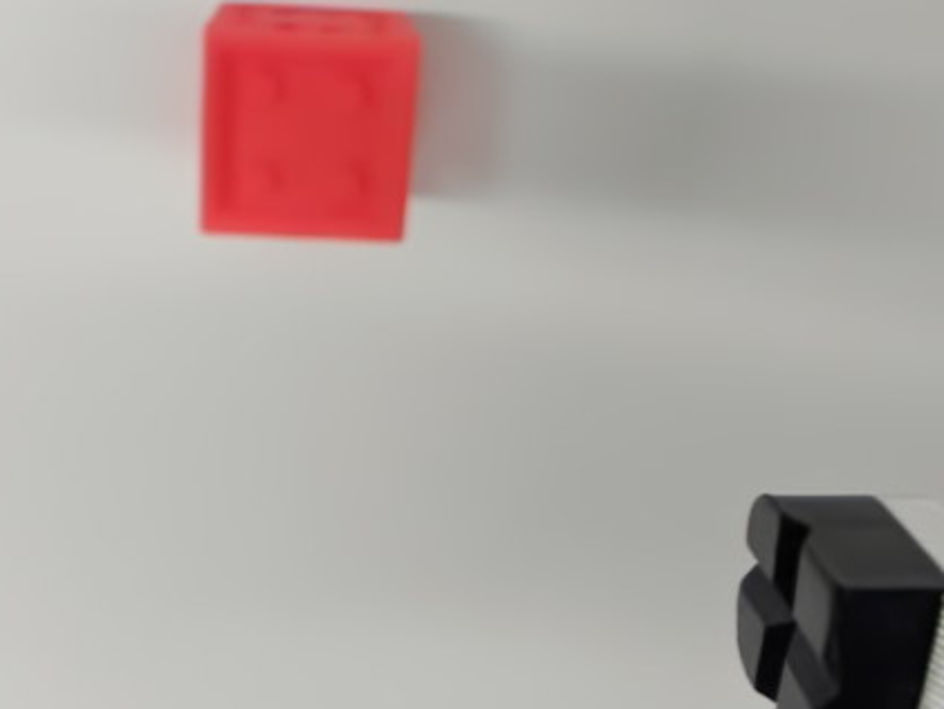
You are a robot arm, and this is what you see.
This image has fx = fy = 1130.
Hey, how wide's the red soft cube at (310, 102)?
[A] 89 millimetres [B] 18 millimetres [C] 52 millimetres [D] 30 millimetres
C
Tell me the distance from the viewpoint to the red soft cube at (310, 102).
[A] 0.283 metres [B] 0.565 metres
A
